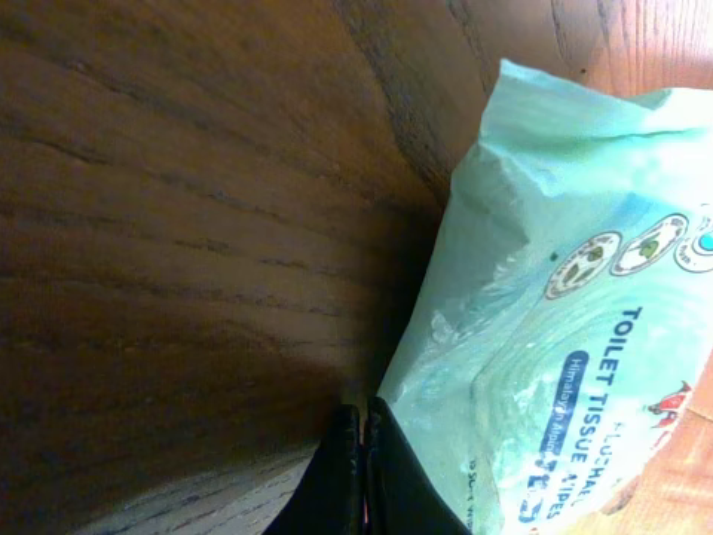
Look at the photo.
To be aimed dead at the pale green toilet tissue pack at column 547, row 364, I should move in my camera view up.
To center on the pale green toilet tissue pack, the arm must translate right.
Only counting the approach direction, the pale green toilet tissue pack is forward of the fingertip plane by 0.3in.
